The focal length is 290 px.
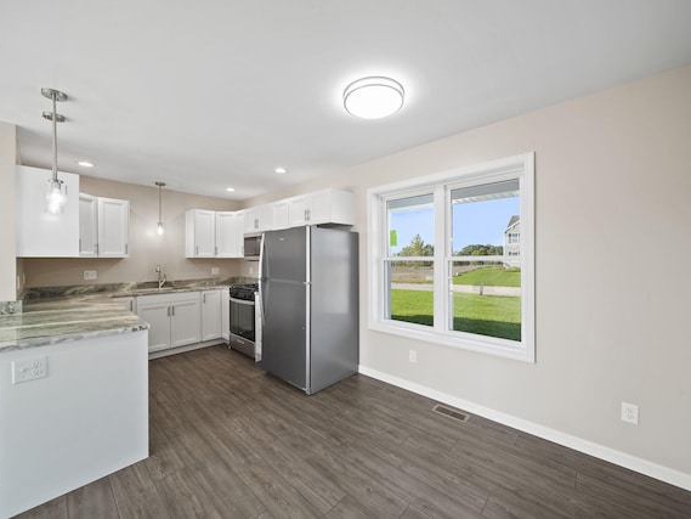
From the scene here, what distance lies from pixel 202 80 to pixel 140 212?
137 inches

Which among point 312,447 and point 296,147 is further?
point 296,147

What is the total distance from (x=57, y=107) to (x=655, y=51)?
3.90 metres

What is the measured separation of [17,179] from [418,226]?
360 centimetres

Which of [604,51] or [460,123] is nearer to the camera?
[604,51]

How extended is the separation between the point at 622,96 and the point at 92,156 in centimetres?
479

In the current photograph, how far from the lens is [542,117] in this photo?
2193 mm

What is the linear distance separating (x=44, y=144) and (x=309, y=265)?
2.80 meters

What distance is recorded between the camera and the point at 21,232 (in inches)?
96.7

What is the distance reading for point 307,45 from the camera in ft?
5.05

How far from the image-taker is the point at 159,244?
15.4ft

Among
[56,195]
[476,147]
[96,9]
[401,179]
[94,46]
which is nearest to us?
[96,9]

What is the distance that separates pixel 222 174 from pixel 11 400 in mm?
2989

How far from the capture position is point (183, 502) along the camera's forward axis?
1675 mm

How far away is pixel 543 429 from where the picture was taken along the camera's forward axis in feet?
7.18

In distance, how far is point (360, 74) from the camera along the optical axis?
178cm

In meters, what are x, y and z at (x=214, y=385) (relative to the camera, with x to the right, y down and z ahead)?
(-1.43, 1.39, 3.19)

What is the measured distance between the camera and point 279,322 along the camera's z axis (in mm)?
3313

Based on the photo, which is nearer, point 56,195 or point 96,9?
point 96,9

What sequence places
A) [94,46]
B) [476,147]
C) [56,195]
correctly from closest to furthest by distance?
[94,46] → [56,195] → [476,147]

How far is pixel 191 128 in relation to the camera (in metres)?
2.52

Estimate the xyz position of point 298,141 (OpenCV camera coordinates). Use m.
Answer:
(-0.45, -1.14, 2.80)

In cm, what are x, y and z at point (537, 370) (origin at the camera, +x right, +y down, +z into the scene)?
(151, 87, 222)
